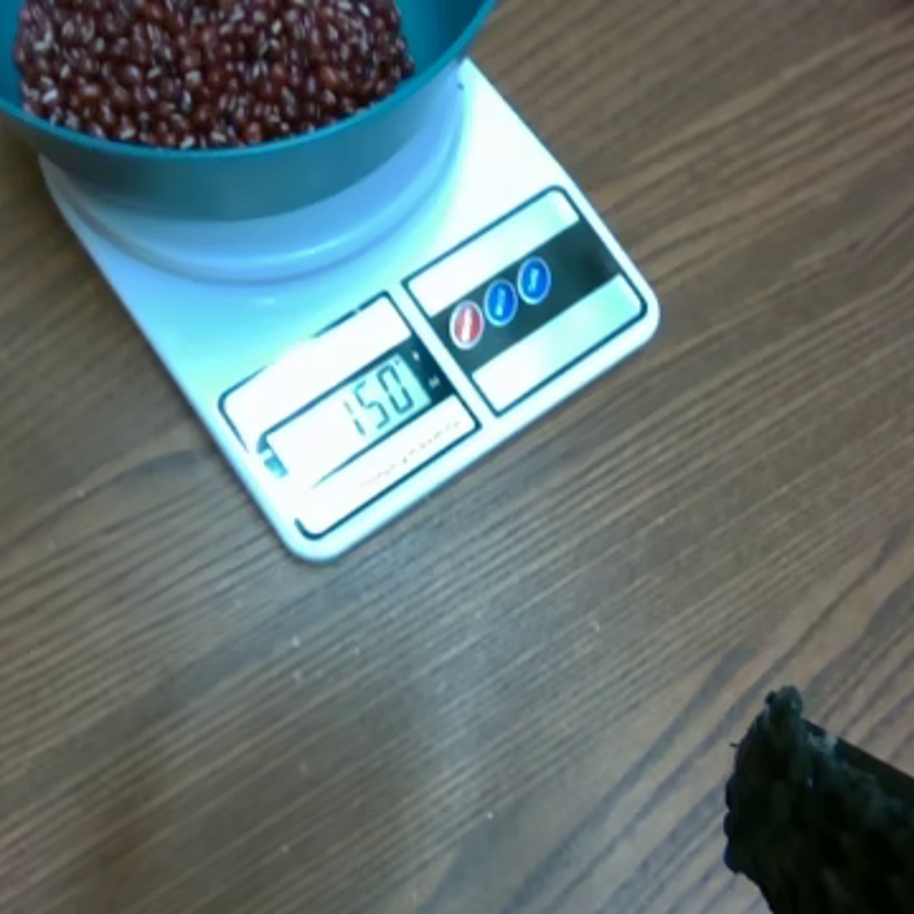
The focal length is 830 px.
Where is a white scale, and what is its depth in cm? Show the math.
Location: (374, 326)
Edge pixels: (172, 372), (530, 132)
Apparent span = sqrt((530 - 172)^2 + (372 - 132)^2) = 431 px
True span ≈ 15.1 cm
Depth = focal length * true span / apparent span = 830 * 15.1 / 431 = 29.1 cm
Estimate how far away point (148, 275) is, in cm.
27.2
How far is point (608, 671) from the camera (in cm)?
26.6
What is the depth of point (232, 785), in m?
0.254
